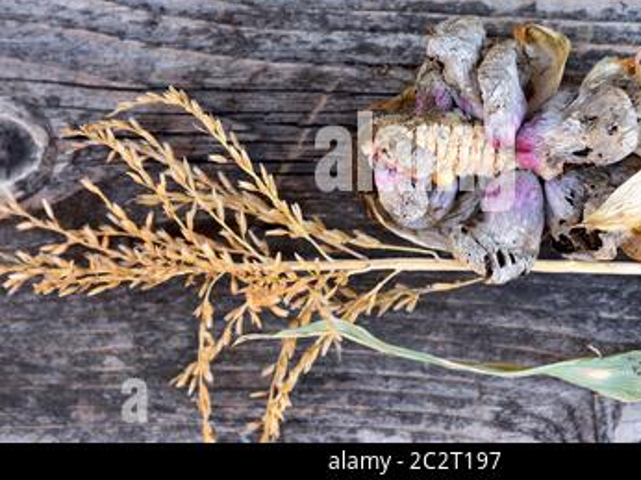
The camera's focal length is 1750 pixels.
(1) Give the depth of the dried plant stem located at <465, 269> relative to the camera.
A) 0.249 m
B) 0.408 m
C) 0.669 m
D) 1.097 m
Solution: D
